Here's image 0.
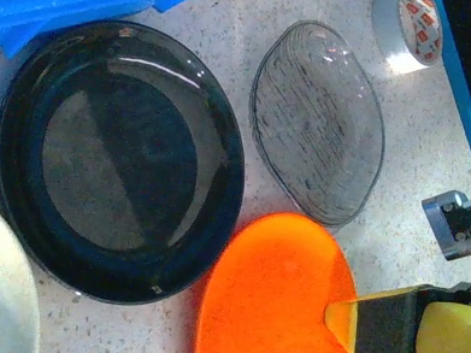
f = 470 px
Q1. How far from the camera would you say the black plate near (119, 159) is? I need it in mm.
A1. Roughly 252mm

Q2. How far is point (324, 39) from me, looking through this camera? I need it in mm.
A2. Roughly 389mm

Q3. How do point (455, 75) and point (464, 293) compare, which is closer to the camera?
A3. Point (464, 293)

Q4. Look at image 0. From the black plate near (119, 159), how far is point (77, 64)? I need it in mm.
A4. Roughly 55mm

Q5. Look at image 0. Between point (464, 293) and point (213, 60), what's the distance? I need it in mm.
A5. Roughly 215mm

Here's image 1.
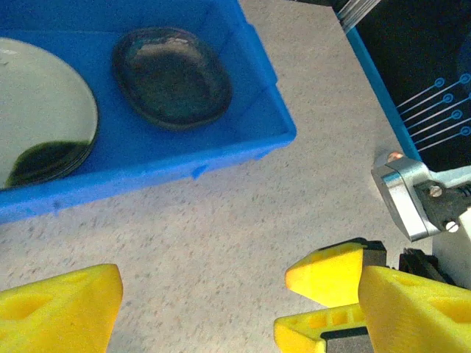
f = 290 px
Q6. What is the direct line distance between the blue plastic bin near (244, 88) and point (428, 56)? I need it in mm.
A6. Roughly 456mm

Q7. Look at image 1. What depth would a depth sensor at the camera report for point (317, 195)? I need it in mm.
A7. Roughly 446mm

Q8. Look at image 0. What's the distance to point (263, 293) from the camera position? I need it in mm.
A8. Roughly 319mm

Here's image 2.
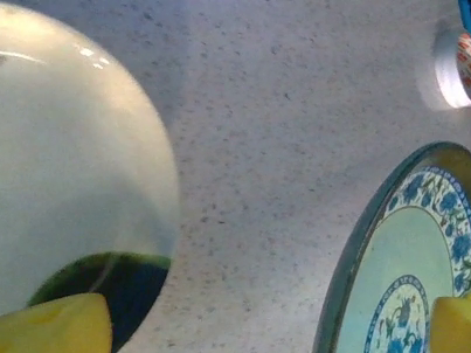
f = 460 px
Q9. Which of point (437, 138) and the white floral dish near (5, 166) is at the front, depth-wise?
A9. The white floral dish near (5, 166)

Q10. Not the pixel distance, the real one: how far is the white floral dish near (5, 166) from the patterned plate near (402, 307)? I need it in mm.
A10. Roughly 169mm

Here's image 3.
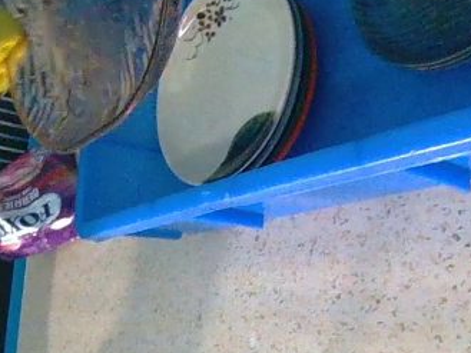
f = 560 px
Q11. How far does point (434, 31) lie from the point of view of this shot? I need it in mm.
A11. Roughly 274mm

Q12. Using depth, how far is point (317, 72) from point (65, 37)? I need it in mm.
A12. Roughly 166mm

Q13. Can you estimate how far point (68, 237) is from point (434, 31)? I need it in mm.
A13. Roughly 465mm

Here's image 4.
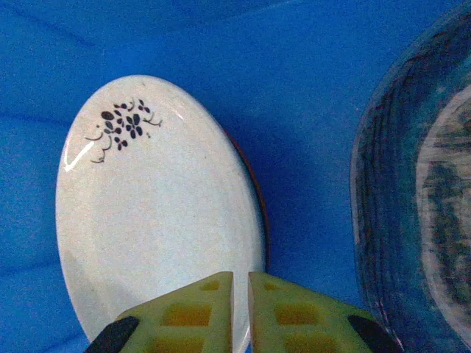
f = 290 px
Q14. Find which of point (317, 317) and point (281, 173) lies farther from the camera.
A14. Point (281, 173)

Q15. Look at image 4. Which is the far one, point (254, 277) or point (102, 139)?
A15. Point (102, 139)

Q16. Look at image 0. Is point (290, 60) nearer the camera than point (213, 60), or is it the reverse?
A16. Point (213, 60)

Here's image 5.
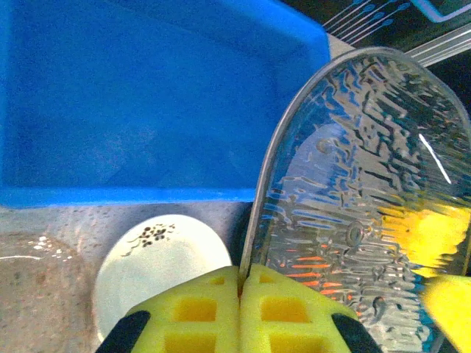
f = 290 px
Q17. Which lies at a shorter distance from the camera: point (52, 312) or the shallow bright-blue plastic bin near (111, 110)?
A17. Point (52, 312)

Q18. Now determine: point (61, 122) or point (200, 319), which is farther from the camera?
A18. Point (61, 122)

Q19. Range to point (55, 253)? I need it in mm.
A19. Roughly 251mm

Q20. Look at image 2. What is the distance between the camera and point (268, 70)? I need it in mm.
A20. Roughly 300mm

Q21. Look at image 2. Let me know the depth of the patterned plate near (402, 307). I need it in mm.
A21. Roughly 182mm

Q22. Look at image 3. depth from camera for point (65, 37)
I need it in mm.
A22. Roughly 264mm

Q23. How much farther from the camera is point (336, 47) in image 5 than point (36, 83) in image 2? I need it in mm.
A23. 412mm

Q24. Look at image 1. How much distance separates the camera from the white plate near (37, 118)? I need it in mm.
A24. Roughly 276mm

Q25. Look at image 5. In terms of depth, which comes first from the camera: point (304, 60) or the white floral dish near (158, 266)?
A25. The white floral dish near (158, 266)

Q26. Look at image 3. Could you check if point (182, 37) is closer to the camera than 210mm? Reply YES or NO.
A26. NO

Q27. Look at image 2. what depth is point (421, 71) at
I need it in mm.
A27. Roughly 463mm

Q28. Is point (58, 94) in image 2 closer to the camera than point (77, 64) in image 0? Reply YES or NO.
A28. YES

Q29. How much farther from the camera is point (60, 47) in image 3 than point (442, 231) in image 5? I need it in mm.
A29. 84mm

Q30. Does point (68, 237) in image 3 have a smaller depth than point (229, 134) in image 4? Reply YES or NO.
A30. NO

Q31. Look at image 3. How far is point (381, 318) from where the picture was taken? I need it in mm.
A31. Roughly 301mm

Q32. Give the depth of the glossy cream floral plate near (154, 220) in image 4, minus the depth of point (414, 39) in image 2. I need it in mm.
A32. -308mm

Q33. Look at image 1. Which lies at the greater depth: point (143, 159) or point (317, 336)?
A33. Point (143, 159)

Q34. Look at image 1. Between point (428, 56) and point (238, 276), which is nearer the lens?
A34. Point (238, 276)

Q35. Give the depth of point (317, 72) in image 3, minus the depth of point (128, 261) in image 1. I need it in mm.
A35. 67mm

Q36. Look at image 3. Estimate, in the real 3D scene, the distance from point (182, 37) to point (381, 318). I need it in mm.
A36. Roughly 261mm

